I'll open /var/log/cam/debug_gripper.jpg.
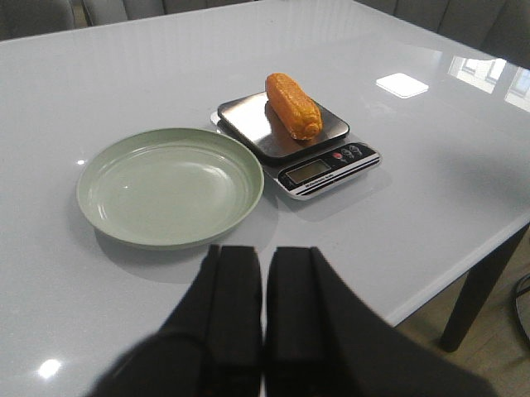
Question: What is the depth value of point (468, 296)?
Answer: ~96.2 cm

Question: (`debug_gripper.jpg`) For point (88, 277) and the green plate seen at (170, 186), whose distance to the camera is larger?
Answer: the green plate seen at (170, 186)

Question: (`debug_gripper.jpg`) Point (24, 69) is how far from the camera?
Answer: ~68.4 cm

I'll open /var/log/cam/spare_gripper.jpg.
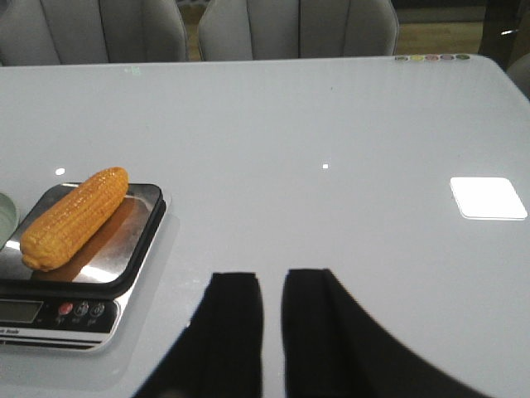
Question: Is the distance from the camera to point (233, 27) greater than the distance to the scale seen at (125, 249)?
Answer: yes

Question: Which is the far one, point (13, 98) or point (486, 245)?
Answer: point (13, 98)

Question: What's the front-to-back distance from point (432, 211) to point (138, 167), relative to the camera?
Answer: ~10.3 cm

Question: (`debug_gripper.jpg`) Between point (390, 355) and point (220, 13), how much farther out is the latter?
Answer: ~88.1 cm

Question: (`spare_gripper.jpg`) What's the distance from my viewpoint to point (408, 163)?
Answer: ~53.9 cm

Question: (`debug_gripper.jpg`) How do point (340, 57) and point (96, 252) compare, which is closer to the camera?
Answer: point (96, 252)

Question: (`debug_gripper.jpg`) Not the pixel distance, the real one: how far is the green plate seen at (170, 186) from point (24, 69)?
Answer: ~41.4 cm

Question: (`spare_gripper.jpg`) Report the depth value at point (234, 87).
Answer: ~74.8 cm

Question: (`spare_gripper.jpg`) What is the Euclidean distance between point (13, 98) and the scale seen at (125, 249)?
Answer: ~55.1 cm

